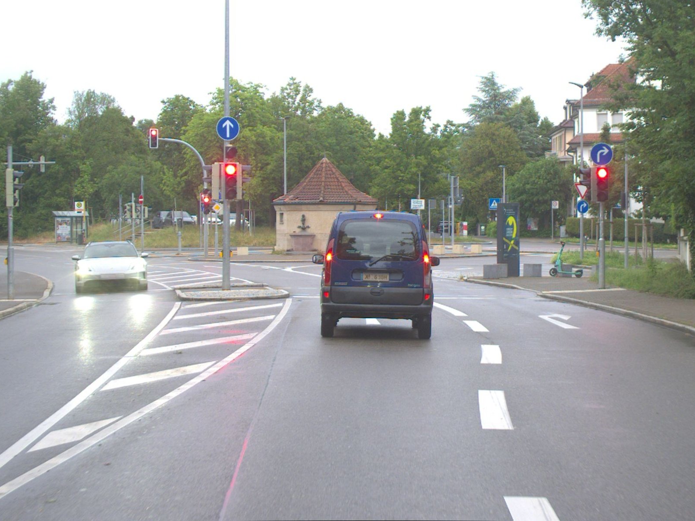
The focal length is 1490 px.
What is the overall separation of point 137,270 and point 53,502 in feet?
106

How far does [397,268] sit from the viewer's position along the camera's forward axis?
68.2ft

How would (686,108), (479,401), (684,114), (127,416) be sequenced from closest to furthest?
(127,416) < (479,401) < (686,108) < (684,114)

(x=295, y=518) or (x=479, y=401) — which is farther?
(x=479, y=401)

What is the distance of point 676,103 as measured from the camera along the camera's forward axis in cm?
3482

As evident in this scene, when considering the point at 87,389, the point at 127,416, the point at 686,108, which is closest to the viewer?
the point at 127,416

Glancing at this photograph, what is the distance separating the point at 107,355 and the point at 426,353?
4018 mm

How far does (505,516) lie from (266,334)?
14037mm

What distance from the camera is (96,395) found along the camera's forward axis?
46.4ft

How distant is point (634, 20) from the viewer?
32.3 meters

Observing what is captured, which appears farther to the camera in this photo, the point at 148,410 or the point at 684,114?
the point at 684,114

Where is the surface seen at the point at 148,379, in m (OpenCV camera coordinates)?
(-2.08, 1.24, 15.57)

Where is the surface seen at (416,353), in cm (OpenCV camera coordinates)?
(87, 117, 1882)

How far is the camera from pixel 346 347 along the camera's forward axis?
19390 mm

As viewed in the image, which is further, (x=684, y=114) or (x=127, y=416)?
(x=684, y=114)

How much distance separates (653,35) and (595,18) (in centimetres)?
191

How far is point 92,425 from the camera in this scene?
1200 centimetres

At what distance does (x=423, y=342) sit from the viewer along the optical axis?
20570 millimetres

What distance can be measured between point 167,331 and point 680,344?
784cm

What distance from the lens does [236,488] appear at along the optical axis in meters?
8.91

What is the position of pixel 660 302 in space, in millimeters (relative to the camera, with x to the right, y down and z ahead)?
(6520, 865, 30901)

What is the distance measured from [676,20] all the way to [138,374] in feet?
65.8

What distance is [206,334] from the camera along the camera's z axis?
2220 cm
